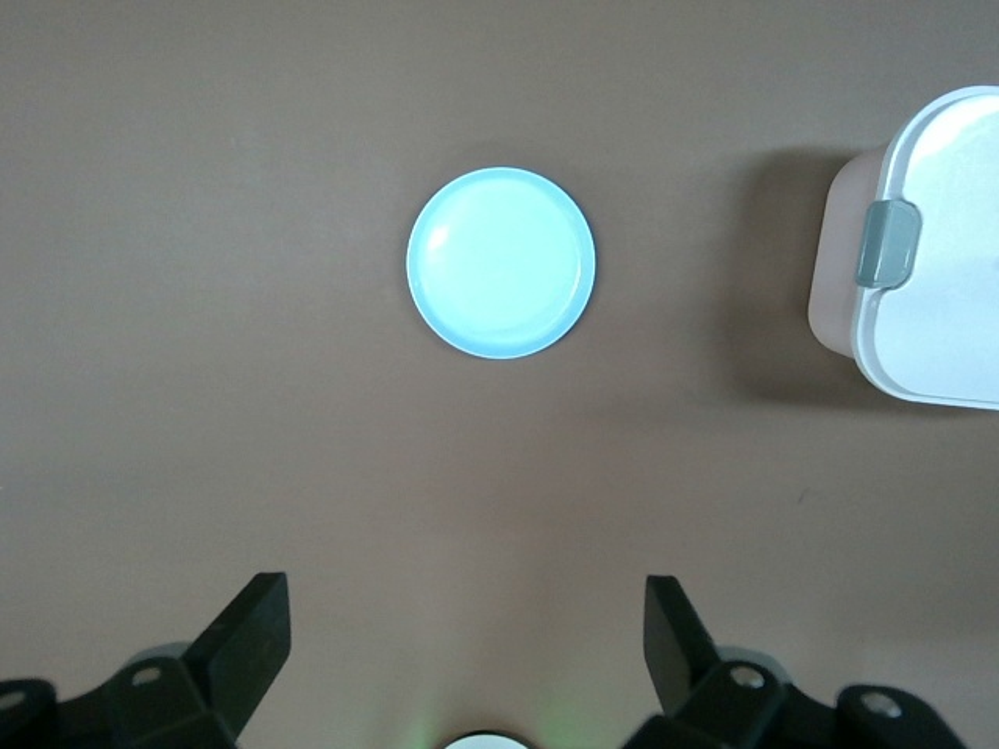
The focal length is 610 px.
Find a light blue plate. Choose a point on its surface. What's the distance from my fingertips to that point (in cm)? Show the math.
Where the fingertips would meet: at (466, 609), depth ~ 16.4 cm
Light blue plate: at (501, 261), depth ~ 61.0 cm
Forward = object depth - fingertip depth = 61.0 - 16.4 = 44.6 cm
Right of the fingertips ~ 0.8 cm
Down from the fingertips ~ -18.3 cm
Straight-line distance = sqrt(forward**2 + right**2 + down**2) = sqrt(44.6**2 + 0.8**2 + (-18.3)**2) = 48.2 cm
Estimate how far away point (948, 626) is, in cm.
69.0
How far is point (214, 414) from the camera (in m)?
0.648
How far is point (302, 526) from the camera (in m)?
0.673
